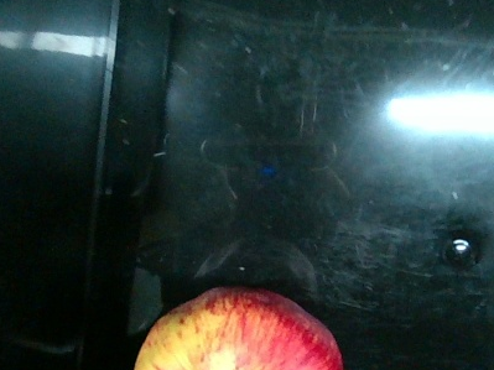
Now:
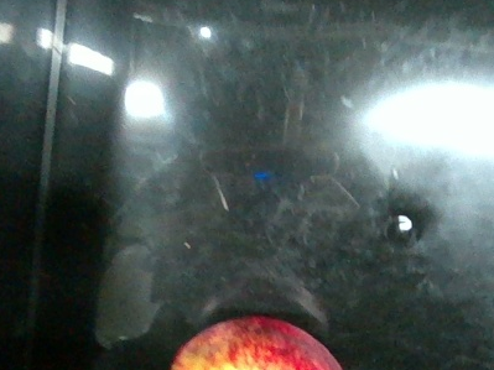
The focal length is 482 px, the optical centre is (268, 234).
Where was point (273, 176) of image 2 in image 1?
[330, 197]
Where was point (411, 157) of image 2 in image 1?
[472, 179]
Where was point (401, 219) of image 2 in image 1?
[460, 242]
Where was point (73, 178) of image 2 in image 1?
[124, 200]
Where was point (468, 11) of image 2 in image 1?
out of view
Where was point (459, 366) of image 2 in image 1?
out of view
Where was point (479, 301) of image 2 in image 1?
out of view
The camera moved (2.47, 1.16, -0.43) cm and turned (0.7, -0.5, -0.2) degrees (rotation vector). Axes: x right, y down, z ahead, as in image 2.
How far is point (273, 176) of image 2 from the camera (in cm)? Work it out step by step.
In image 1: (330, 197)
Lens distortion: small
Corrected for the turn = (330, 197) rotated by (-0.7, 0.5, 0.2) degrees = (334, 203)
Parallax in x = 334 − 273 = 61 px
Pixels from centre = 334 − 268 = 66 px
Depth = (focal length × move right − pixels from centre × move ahead) ÷ parallax = (482 × 2.47 − 66 × (-0.43)) ÷ 61 = (1190.54 − (-28.38)) ÷ 61 = 1218.92 ÷ 61 = 20.0 cm
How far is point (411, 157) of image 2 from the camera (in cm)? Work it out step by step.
In image 1: (472, 179)
Lens distortion: small
Corrected for the turn = (472, 179) rotated by (-0.7, 0.5, 0.2) degrees = (477, 185)
Parallax in x = 477 − 411 = 66 px
Pixels from centre = 477 − 268 = 209 px
Depth = (focal length × move right − pixels from centre × move ahead) ÷ parallax = (482 × 2.47 − 209 × (-0.43)) ÷ 66 = (1190.54 − (-89.87)) ÷ 66 = 1280.41 ÷ 66 = 19.4 cm
